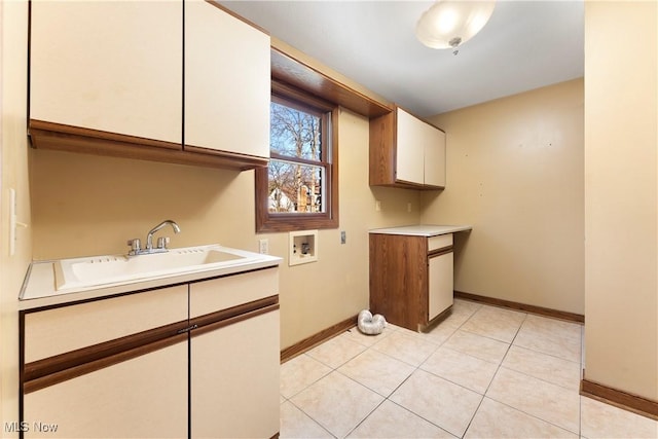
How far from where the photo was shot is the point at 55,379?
72 centimetres

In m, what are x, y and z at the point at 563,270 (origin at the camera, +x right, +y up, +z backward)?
(2.31, -0.51, -2.59)

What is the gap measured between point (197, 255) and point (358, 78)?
203 centimetres

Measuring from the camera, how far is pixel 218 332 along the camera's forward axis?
3.42ft

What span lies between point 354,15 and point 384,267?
79.4 inches

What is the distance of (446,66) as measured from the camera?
7.30ft

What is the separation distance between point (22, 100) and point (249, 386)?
4.09 feet

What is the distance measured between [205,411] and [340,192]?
1765mm

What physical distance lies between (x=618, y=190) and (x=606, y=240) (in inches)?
10.8

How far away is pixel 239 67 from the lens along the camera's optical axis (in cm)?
130

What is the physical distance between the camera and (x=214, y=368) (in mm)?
1033

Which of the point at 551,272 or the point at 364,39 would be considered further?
the point at 551,272

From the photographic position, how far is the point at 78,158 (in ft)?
3.80

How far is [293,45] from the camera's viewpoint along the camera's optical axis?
192 centimetres

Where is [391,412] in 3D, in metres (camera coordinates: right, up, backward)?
(0.33, -1.03, -1.41)

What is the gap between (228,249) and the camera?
4.97 ft

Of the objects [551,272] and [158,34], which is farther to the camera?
[551,272]

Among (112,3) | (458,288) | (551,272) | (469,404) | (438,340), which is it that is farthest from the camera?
(458,288)

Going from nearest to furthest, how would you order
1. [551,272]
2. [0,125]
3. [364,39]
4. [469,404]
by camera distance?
1. [0,125]
2. [469,404]
3. [364,39]
4. [551,272]

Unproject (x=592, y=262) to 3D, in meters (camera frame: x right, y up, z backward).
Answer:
(1.51, -0.25, -1.51)

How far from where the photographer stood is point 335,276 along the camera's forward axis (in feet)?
7.63

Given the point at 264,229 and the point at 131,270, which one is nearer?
the point at 131,270

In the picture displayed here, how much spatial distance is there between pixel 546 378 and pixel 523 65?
7.86 feet
